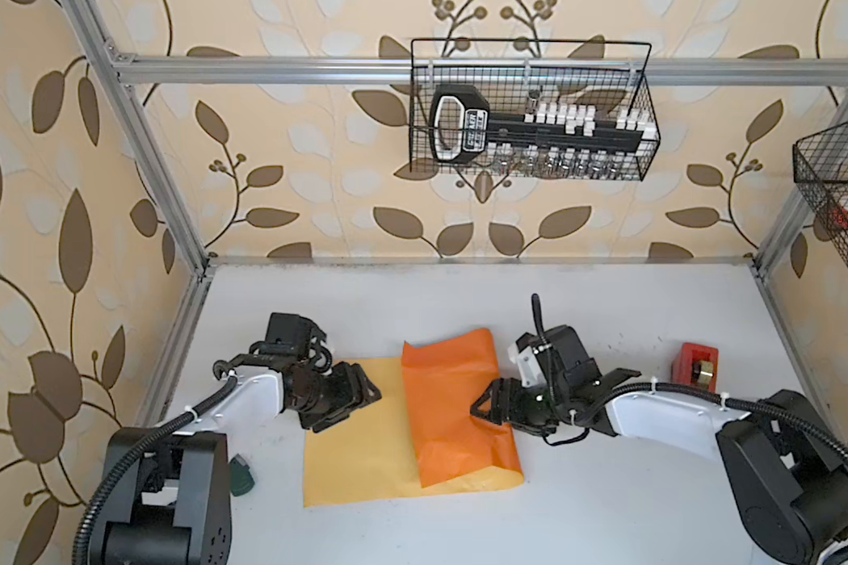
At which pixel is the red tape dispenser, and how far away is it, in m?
(694, 366), 0.979 m
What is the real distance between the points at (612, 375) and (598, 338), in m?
0.354
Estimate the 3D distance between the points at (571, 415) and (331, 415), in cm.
33.8
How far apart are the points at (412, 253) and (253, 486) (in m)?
0.564
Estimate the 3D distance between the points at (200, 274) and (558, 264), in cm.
74.6
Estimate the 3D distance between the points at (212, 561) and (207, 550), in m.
0.017
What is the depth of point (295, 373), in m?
0.707
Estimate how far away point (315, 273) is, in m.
1.220
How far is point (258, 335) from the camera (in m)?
0.762
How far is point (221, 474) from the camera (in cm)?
49.7
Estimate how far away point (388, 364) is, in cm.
106.8
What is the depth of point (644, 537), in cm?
87.2
